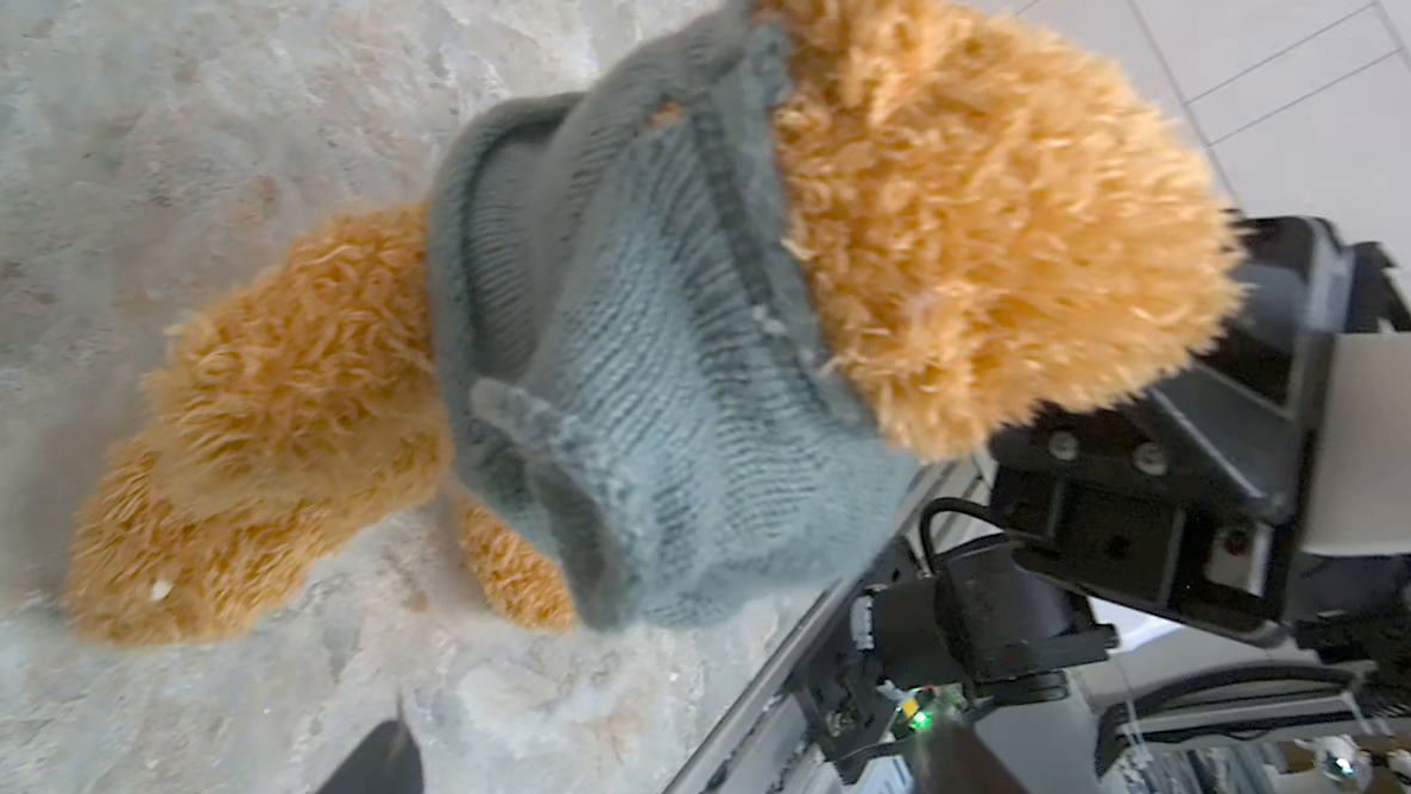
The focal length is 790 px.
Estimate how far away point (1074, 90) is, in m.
0.123
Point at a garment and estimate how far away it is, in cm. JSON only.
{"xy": [669, 442], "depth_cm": 12.1}
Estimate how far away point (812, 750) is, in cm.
47.7
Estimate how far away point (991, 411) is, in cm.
12.6
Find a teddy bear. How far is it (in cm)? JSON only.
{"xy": [860, 229], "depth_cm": 11.9}
